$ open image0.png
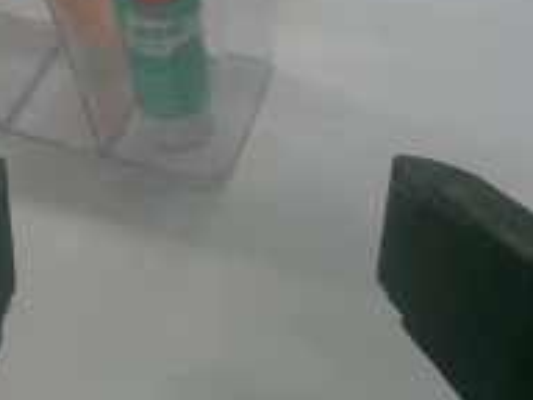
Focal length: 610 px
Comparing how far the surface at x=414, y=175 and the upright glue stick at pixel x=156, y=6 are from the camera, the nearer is the surface at x=414, y=175.
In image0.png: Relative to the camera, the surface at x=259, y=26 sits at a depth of 18.2 cm.
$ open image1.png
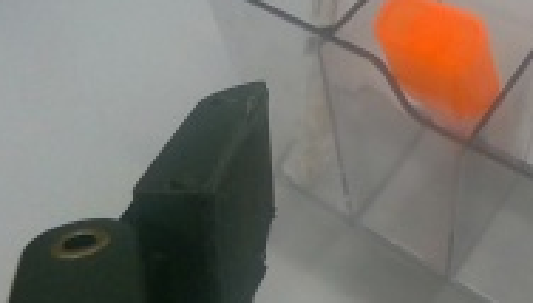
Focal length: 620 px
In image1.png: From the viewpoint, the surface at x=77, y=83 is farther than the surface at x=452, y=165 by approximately 14.7 cm.
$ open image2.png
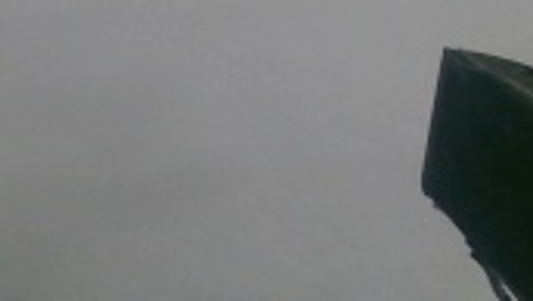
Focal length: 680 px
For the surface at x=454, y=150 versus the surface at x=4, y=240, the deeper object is the surface at x=4, y=240.
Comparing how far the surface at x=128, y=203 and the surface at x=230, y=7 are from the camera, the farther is the surface at x=230, y=7.
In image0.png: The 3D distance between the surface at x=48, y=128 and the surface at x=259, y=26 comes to 7.8 cm.
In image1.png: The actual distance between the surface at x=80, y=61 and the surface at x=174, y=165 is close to 24.3 cm.
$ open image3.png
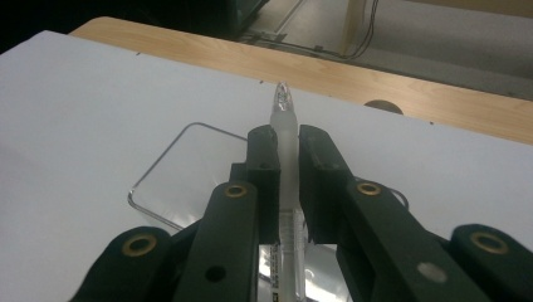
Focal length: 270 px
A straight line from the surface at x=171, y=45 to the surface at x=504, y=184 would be 47.5 cm long.
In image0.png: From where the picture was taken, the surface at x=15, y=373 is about 15.7 cm away.
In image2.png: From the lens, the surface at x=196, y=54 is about 16.3 cm away.
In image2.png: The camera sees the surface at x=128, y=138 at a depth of 14.6 cm.
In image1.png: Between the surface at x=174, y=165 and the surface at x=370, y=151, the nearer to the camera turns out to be the surface at x=174, y=165.
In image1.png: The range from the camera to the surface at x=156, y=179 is 7.8 cm.
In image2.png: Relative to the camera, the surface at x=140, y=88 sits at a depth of 15.3 cm.
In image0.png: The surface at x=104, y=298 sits 17.1 cm from the camera.
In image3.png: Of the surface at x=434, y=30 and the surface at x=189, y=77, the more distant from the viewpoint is the surface at x=434, y=30.
